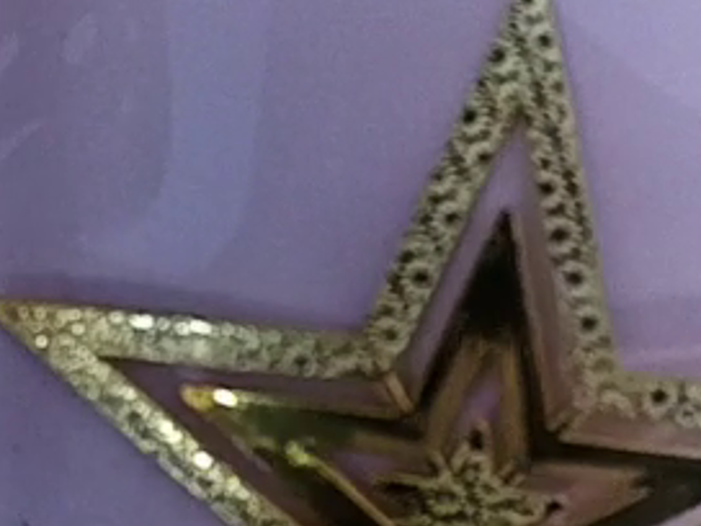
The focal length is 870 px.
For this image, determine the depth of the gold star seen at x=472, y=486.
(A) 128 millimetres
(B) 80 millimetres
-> B
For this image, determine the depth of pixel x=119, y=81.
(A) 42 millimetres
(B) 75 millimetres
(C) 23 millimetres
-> B
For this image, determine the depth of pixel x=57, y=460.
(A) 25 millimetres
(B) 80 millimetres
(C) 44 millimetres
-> B
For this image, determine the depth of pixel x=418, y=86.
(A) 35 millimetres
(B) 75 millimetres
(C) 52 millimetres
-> B
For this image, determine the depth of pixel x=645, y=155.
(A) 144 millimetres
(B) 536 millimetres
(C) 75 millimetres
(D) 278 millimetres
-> C
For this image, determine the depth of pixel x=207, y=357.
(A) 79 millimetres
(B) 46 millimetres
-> A
